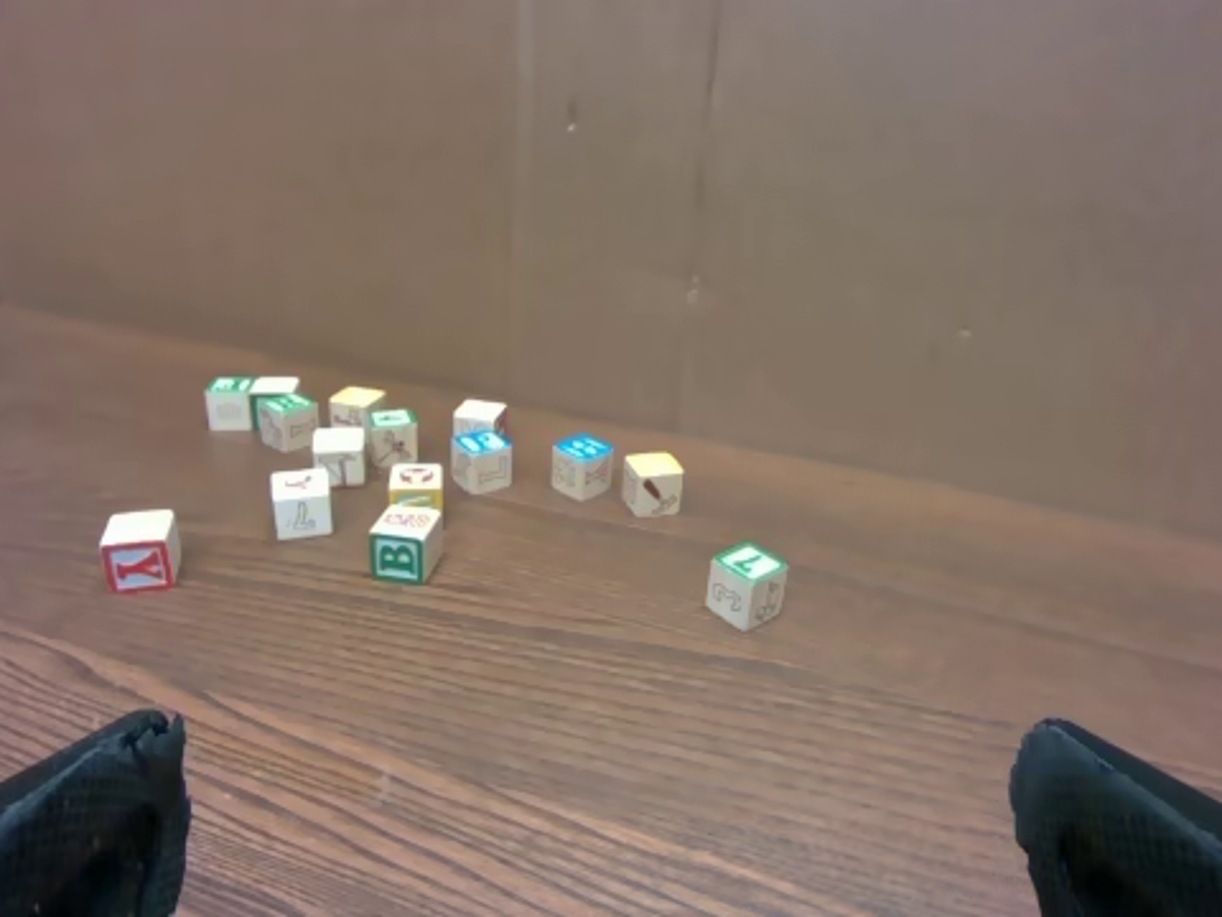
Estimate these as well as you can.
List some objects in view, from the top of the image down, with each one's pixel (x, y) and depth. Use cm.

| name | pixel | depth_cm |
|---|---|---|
| alphabet block | [227, 398] | 59.1 |
| alphabet block | [352, 406] | 58.3 |
| alphabet block | [469, 416] | 58.3 |
| alphabet block | [288, 424] | 57.0 |
| alphabet block | [393, 434] | 55.4 |
| alphabet block | [339, 452] | 52.3 |
| alphabet block | [482, 459] | 53.1 |
| alphabet block | [581, 464] | 52.9 |
| alphabet block | [653, 485] | 51.7 |
| alphabet block | [411, 485] | 48.2 |
| alphabet block | [301, 500] | 46.5 |
| alphabet block | [406, 543] | 43.4 |
| alphabet block | [138, 551] | 41.2 |
| alphabet block | [747, 584] | 41.6 |

